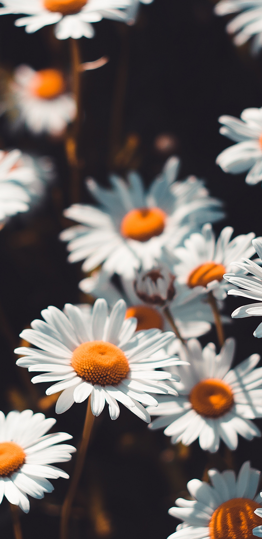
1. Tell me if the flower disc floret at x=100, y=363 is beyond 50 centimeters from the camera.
nope
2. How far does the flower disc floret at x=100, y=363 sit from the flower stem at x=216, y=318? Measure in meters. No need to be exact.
approx. 0.05 meters
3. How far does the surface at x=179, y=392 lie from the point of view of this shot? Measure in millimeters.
approx. 243 millimeters
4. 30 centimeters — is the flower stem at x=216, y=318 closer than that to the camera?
yep
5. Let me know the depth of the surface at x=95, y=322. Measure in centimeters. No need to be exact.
approx. 24 centimeters
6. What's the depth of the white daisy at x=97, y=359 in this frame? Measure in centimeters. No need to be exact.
approx. 22 centimeters
